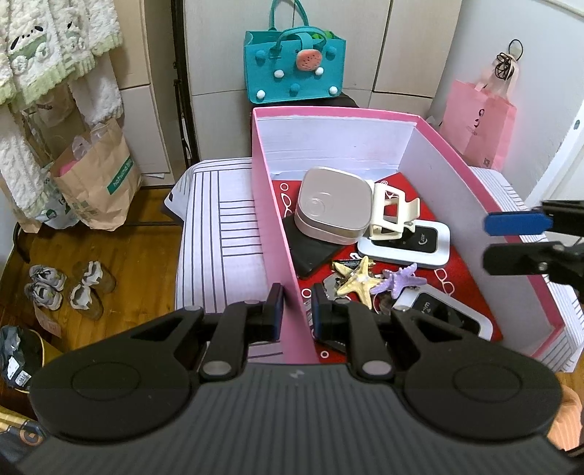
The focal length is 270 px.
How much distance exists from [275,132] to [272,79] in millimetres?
544

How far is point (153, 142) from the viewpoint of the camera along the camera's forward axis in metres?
1.06

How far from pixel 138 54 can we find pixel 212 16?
0.34 meters

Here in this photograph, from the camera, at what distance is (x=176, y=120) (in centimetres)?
113.7

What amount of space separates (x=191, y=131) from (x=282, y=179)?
843 mm

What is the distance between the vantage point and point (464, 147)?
872 mm

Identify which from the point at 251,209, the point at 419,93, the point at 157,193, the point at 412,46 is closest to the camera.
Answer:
the point at 251,209

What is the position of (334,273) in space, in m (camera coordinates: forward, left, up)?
(0.260, -0.038, -0.046)

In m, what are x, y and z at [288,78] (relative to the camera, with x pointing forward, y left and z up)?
(0.729, 0.019, 0.434)

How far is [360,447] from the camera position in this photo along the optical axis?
0.04 meters

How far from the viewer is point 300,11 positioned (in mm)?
702

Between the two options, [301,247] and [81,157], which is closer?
[301,247]

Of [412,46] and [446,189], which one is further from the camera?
[412,46]

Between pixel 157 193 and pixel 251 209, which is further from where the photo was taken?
pixel 157 193

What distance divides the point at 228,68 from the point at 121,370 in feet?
3.18

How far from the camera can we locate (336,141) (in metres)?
0.30

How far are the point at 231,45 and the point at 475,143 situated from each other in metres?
0.93

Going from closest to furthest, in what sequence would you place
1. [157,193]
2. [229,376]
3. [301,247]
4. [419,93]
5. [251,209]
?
[229,376]
[301,247]
[251,209]
[419,93]
[157,193]

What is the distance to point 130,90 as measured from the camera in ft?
2.79

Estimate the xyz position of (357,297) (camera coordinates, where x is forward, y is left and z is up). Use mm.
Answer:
(246, -59, -67)

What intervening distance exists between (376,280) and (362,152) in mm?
160

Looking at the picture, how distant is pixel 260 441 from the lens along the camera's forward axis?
0.122 ft

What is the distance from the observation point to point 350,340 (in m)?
0.08
